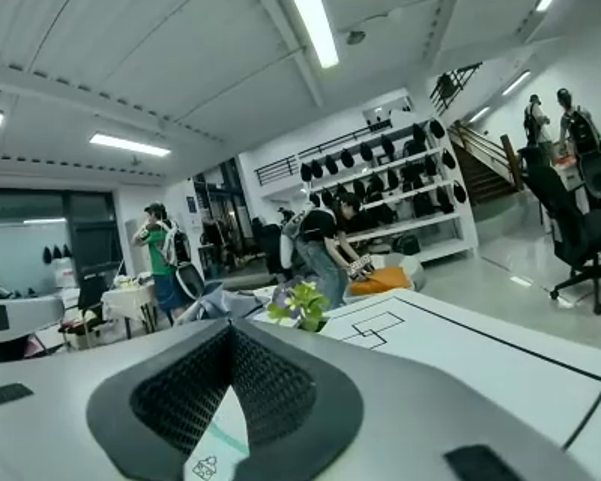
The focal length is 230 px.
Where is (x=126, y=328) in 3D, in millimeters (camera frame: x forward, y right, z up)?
(2064, -1888, -1092)

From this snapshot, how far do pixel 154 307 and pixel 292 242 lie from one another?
1.755 m

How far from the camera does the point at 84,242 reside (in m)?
2.621

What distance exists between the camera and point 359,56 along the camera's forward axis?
7.733 feet

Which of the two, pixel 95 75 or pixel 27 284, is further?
pixel 27 284

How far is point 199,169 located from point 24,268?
333.8 cm

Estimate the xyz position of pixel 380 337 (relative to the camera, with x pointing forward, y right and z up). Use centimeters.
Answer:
(44.6, 16.0, -18.7)

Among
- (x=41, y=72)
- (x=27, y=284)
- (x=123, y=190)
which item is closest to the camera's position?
(x=41, y=72)

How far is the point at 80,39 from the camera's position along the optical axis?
742 mm

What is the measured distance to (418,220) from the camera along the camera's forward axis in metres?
2.843

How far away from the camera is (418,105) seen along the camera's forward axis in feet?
9.621

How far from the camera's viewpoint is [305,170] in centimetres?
292.2

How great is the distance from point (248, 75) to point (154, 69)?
3.435 ft

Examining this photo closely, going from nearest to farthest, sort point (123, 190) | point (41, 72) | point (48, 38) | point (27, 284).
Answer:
point (48, 38) → point (41, 72) → point (27, 284) → point (123, 190)

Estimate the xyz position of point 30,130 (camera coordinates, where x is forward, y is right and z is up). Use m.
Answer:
(1.138, -2.787, 1.123)

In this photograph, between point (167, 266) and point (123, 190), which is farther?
point (123, 190)

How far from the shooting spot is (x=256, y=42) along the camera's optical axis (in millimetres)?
1638

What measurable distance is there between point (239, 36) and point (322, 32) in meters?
0.728

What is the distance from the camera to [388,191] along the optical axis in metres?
2.799

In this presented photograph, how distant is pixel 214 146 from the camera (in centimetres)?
343.7

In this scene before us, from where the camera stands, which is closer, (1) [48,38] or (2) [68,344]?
(1) [48,38]

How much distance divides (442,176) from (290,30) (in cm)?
233.0

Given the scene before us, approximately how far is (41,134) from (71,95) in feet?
2.971
